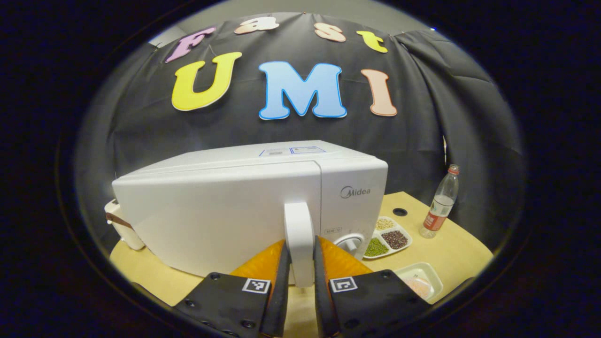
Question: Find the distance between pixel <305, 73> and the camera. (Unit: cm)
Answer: 49.6 cm.

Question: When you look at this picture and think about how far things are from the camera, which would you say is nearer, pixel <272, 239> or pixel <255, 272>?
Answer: Pixel <255, 272>.

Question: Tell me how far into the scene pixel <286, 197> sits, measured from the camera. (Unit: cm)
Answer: 13.1 cm.

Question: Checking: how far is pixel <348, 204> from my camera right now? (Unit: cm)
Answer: 14.4 cm.

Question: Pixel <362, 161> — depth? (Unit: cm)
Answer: 14.0 cm.

